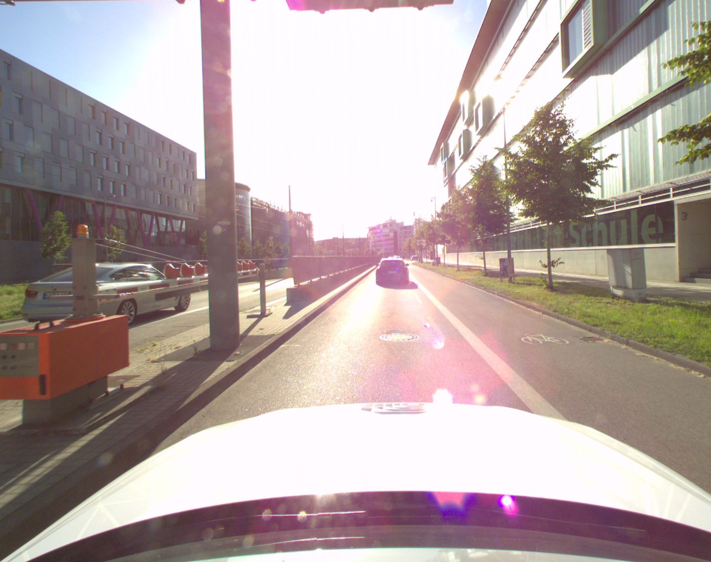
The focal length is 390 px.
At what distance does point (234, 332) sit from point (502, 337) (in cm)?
469

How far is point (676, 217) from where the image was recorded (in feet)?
43.7

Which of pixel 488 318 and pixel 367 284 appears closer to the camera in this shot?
pixel 488 318

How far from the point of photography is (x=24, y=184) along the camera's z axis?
53.1 m

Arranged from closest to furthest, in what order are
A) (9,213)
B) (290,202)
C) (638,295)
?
(638,295) → (290,202) → (9,213)

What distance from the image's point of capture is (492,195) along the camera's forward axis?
73.7 feet

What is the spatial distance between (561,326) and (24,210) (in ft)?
220

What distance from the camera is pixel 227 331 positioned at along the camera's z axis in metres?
6.51

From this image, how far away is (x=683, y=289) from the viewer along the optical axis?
1090cm

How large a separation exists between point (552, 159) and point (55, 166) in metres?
67.2

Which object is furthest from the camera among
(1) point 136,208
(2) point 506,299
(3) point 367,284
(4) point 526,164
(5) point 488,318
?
(1) point 136,208

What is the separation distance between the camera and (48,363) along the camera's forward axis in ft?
11.4

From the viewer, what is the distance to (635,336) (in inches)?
248

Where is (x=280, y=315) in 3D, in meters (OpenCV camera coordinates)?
(-1.75, 0.79, 9.67)

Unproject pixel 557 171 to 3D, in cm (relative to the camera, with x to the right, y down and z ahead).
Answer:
(664, -352, 1201)

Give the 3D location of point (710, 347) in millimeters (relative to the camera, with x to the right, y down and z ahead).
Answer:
(5046, 938, 5169)

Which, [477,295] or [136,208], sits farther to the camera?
[136,208]

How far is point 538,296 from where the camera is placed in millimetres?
11724

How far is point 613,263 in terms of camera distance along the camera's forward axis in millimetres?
10641

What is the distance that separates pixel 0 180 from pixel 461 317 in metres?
62.0

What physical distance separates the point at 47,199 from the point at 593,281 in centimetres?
6860

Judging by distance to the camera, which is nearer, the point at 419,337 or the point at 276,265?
the point at 419,337

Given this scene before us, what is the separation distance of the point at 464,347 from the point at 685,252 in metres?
12.6
